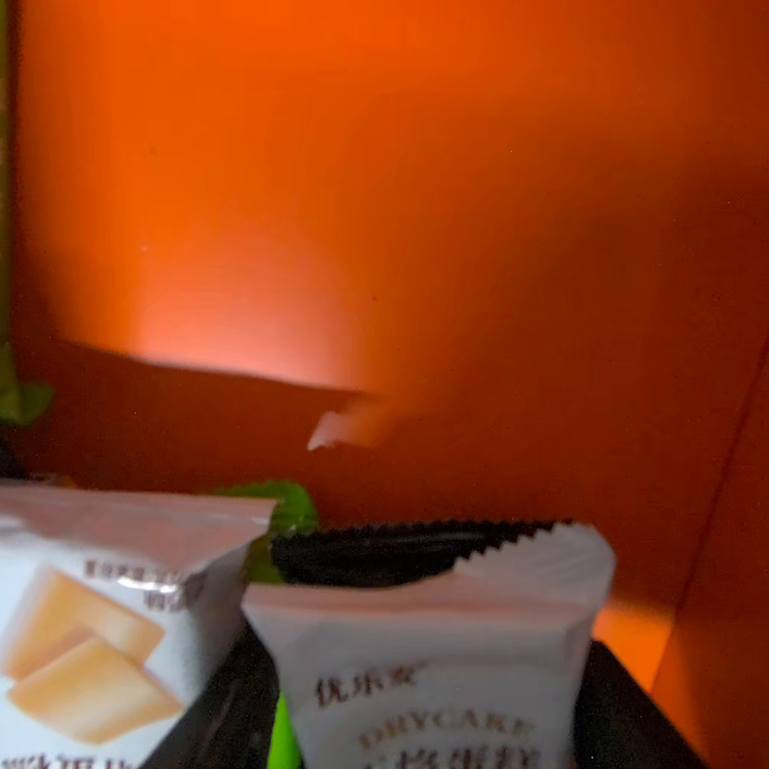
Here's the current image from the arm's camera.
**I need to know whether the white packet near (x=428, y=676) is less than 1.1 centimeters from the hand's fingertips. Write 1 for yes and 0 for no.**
0

